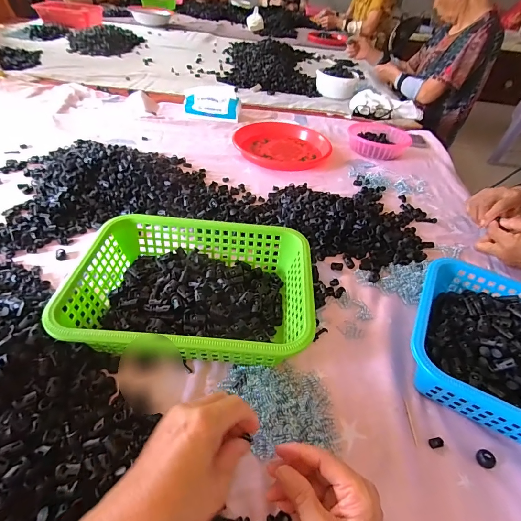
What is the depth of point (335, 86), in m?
1.247
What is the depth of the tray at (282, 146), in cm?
88.3
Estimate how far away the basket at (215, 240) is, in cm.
44.3
